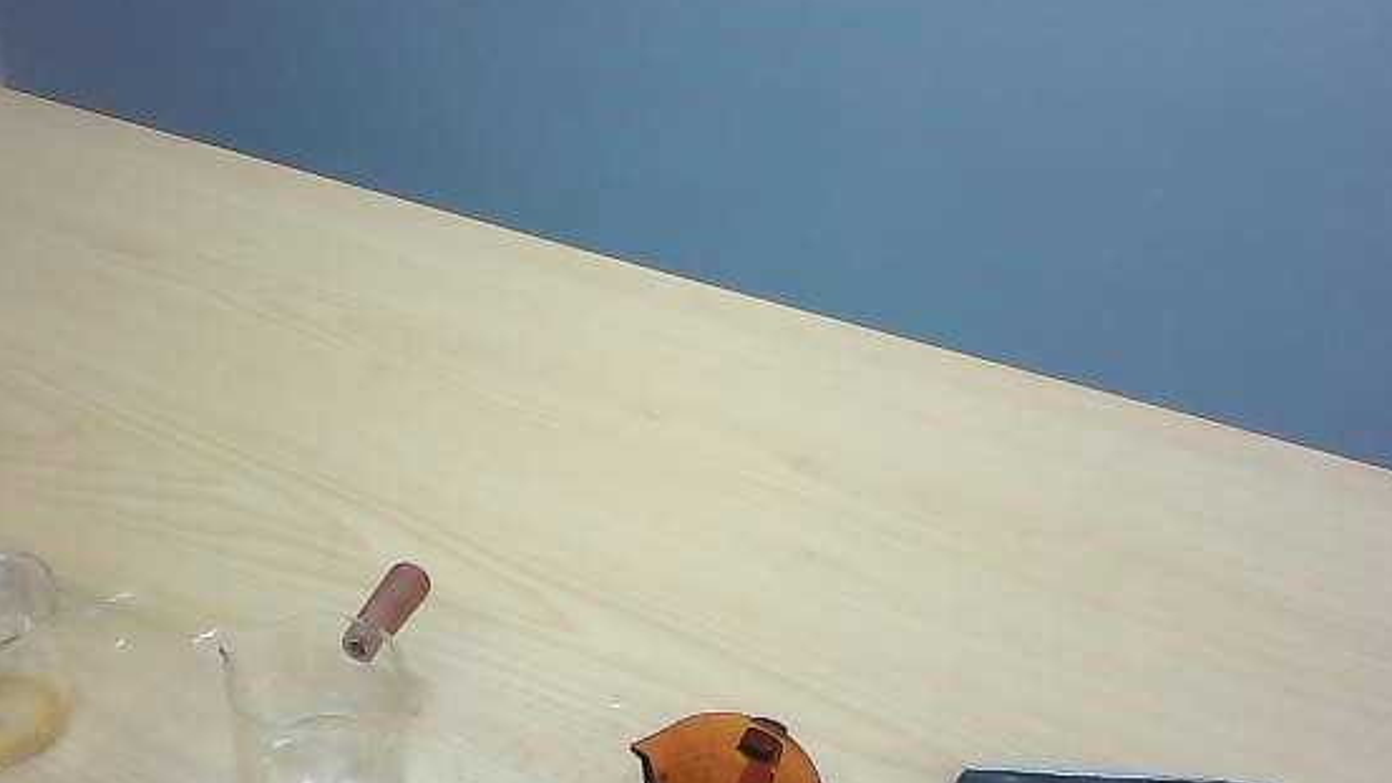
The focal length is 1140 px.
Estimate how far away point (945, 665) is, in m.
0.528
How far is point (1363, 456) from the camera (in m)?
0.723
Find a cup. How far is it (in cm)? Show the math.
Position in the image: (318, 711)
Opposite edges: (234, 738), (411, 712)
Size in the image = √((411 − 234)² + (738 − 712)²) = 179 px
Physical size ≈ 6.8 cm
Distance from the camera = focal length × physical size / size in the image = 1140 × 6.8 / 179 = 43.3 cm
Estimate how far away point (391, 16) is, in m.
0.822
